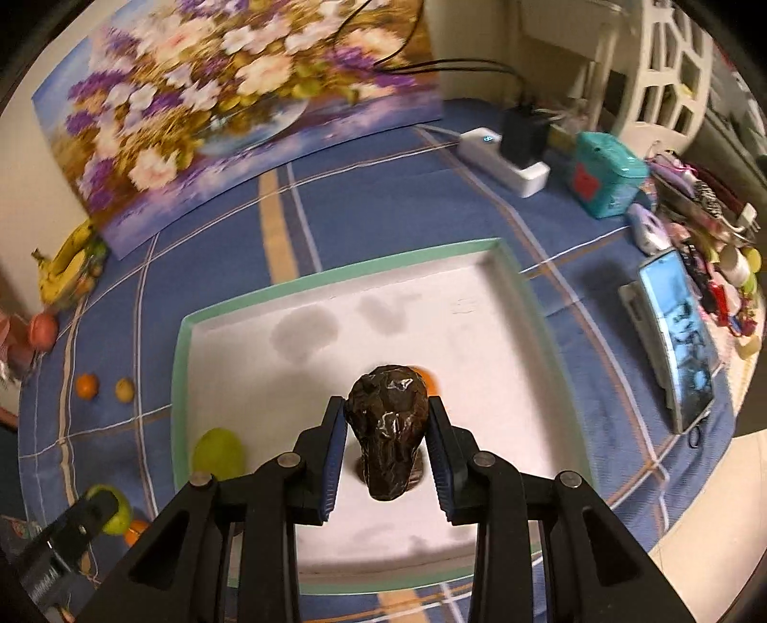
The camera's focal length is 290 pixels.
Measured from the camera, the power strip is twenty-seven centimetres away.
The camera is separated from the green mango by seventeen centimetres.
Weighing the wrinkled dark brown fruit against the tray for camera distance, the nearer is the wrinkled dark brown fruit.
